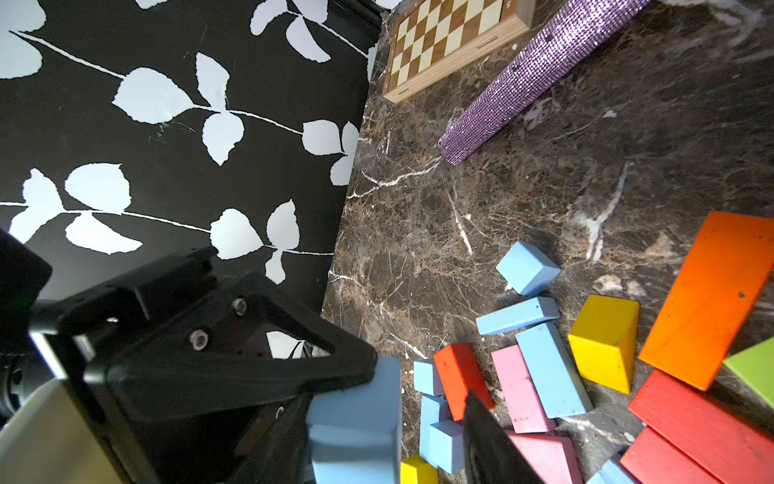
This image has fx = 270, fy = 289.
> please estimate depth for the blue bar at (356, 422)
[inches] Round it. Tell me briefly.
Somewhere near 3 inches.
